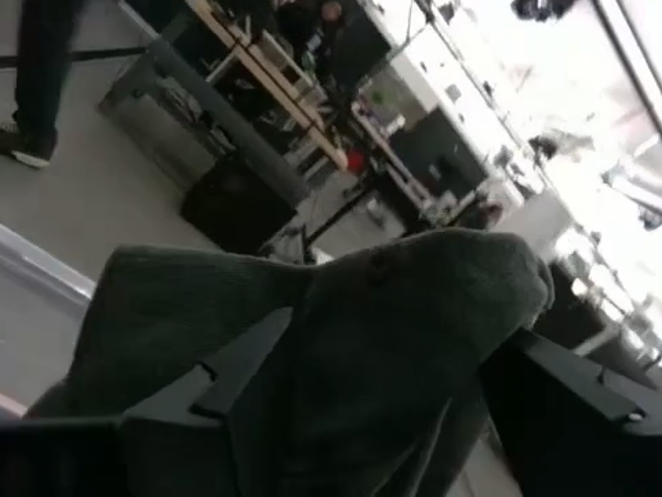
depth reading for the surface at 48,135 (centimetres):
191
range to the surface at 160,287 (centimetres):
11
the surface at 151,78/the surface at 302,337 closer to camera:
surface at 302,337
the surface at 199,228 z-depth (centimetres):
250
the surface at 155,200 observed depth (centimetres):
240
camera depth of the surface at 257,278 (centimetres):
11
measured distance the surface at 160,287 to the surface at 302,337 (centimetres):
4
